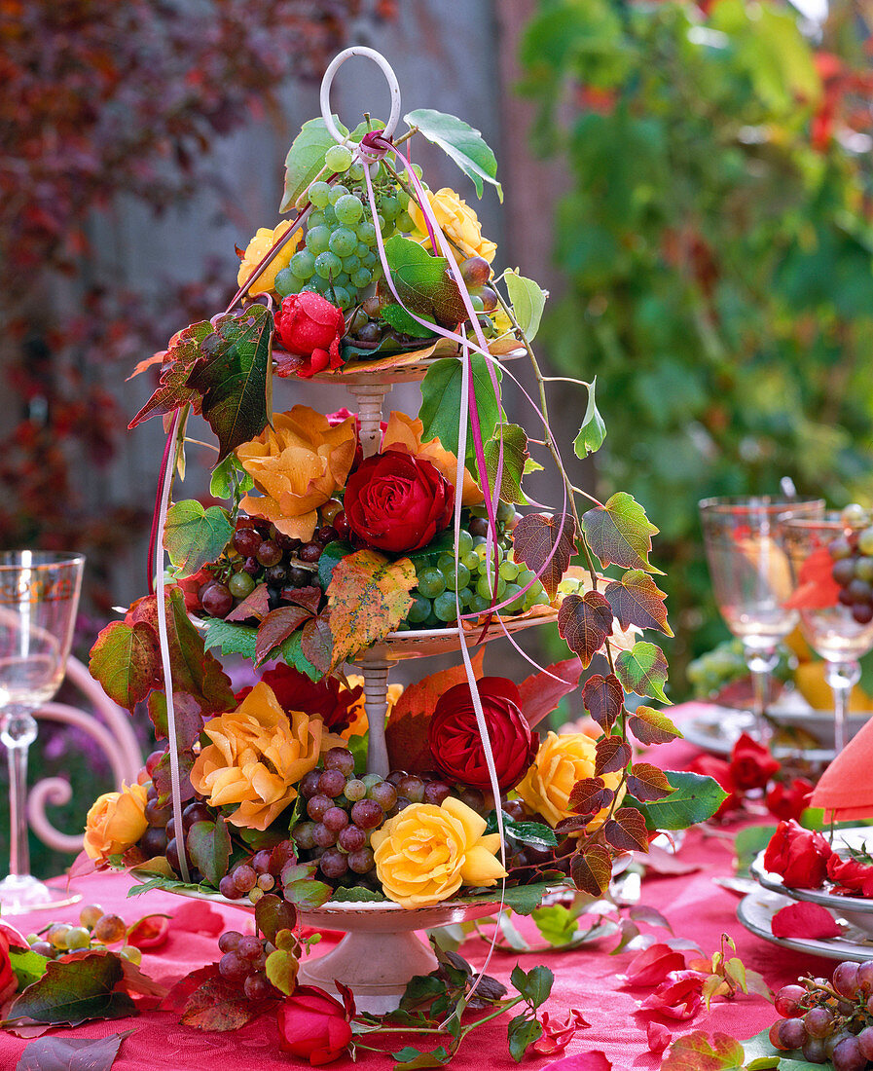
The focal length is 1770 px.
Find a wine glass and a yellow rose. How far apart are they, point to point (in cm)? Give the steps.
Wine glass: at (753, 579), depth ≈ 157.8 cm
Yellow rose: at (256, 757), depth ≈ 110.4 cm
Offset across the image ≈ 40.6 cm
Depth offset = 157.8 - 110.4 = 47.4 cm
Total distance = sqrt(offset across the image^2 + depth offset^2) = sqrt(40.6^2 + 47.4^2) = 62.4 cm
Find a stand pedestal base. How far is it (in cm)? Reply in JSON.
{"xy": [371, 967], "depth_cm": 115.5}
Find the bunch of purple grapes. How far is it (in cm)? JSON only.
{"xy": [352, 812], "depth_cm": 108.0}
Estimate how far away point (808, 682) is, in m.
1.841
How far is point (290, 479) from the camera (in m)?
1.126
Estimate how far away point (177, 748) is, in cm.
112.5
